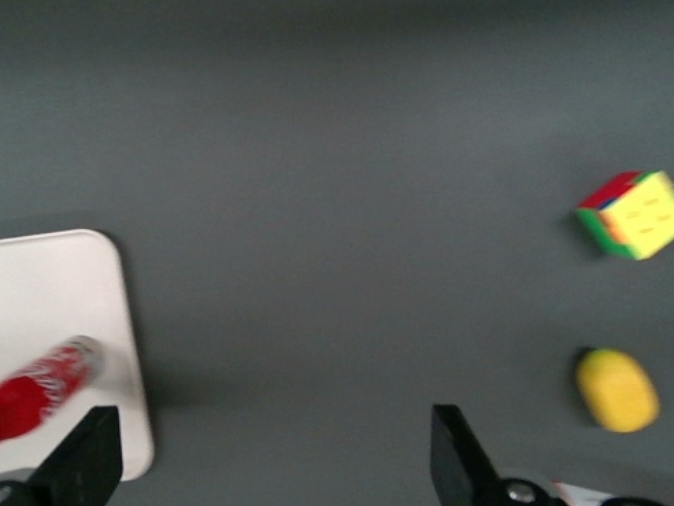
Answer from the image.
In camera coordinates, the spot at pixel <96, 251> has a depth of 51.8 centimeters.
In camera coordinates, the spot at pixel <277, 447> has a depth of 55.2 centimeters.
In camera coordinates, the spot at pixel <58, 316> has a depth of 52.7 centimeters.
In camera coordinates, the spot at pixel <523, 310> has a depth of 53.7 centimeters.
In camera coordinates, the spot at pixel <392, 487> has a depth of 56.1 centimeters.
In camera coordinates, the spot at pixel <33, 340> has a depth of 53.0 centimeters.
